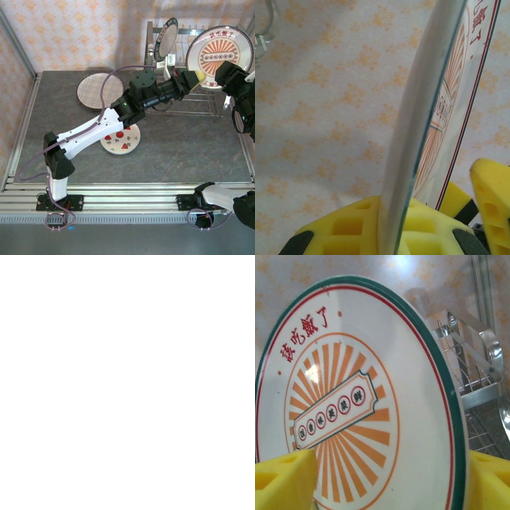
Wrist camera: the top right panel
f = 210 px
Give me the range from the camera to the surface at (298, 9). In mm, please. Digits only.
464
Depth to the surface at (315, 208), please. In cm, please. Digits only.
50.5
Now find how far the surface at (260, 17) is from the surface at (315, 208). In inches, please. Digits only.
17.8
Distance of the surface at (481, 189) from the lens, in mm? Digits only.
124
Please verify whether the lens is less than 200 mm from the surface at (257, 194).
no
